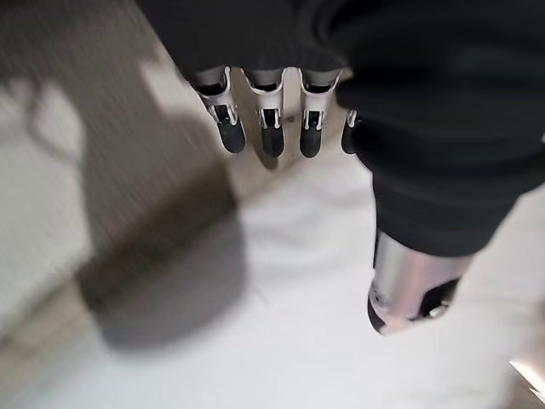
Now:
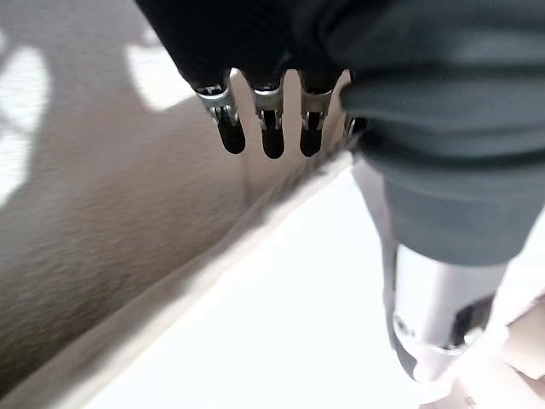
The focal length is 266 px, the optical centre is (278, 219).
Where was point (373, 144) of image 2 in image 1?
on the gripper
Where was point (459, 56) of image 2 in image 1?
on the gripper
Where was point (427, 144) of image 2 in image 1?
on the gripper
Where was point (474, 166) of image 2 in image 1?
on the gripper
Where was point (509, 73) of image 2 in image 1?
on the gripper
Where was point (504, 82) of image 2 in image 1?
on the gripper
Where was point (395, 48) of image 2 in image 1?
on the gripper
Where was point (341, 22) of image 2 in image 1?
on the gripper
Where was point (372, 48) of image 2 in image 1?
on the gripper
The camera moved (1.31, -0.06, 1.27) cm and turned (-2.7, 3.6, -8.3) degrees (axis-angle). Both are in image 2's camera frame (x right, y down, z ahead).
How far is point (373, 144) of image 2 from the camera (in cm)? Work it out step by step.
Same point in image 1: it moves with the camera, so can't triangulate
Depth ≈ 8.5 cm
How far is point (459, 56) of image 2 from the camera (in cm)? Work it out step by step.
Same point in image 1: it moves with the camera, so can't triangulate
Depth ≈ 5.3 cm
